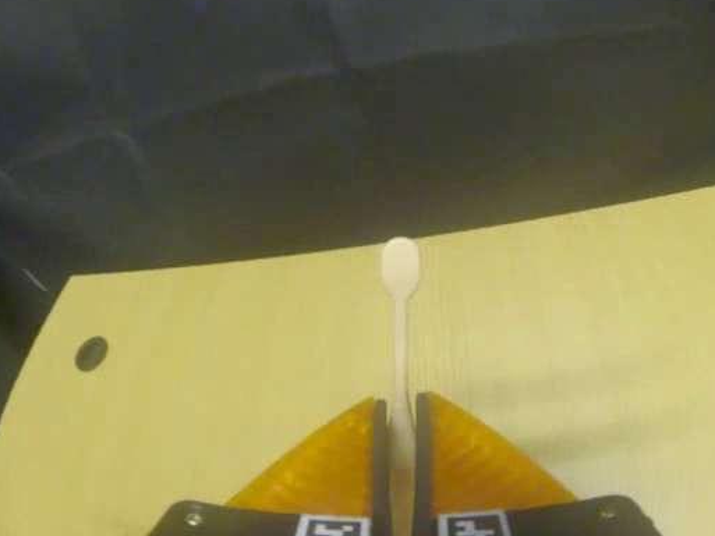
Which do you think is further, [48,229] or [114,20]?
[48,229]

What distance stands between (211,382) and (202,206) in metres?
0.26

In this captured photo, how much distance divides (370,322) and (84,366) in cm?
31.4

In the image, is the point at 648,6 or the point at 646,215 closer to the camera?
the point at 648,6

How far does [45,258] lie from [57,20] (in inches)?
19.26

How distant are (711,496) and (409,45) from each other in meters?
0.45

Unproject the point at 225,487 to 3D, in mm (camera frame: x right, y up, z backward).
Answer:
(-98, -183, -289)

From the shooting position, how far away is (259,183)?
0.49 meters

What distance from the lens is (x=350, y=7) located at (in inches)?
12.76

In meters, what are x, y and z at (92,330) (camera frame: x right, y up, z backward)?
(-0.303, -0.086, -0.458)

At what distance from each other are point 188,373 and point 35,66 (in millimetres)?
436

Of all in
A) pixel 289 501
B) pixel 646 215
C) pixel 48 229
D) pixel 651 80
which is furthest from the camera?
pixel 48 229

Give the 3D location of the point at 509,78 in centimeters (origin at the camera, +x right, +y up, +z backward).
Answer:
(13.0, 18.3, -34.7)

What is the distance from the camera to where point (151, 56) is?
1.246 ft

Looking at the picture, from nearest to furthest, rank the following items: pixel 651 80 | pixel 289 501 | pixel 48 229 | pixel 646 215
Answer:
pixel 289 501 → pixel 651 80 → pixel 646 215 → pixel 48 229

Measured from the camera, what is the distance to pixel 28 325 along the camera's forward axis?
0.80 metres

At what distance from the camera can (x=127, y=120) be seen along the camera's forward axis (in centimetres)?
44.4

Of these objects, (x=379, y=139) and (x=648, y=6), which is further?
(x=379, y=139)

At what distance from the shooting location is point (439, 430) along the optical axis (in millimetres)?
123

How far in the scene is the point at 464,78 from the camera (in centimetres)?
35.6

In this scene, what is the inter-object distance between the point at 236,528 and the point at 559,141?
1.375 feet

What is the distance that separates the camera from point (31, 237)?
0.64m

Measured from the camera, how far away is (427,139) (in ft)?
1.35
